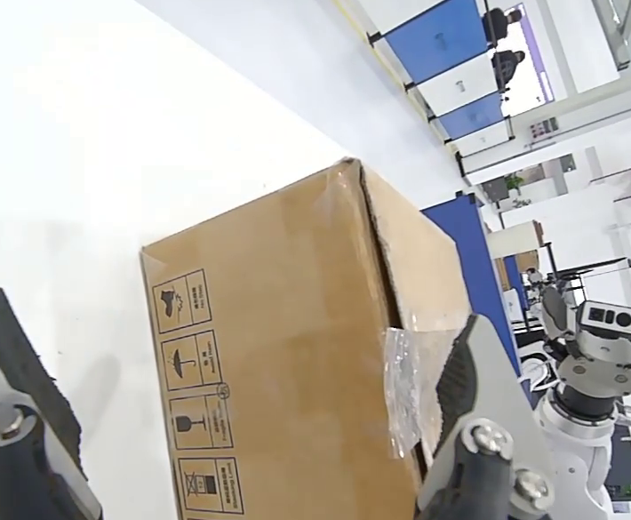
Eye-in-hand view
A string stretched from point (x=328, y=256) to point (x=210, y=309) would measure 0.08 m.
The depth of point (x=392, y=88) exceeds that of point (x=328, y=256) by 4.95 m.
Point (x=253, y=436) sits 0.23 m from the camera.
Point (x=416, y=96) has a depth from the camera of 5.88 m.
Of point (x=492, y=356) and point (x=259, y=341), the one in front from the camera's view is point (x=492, y=356).
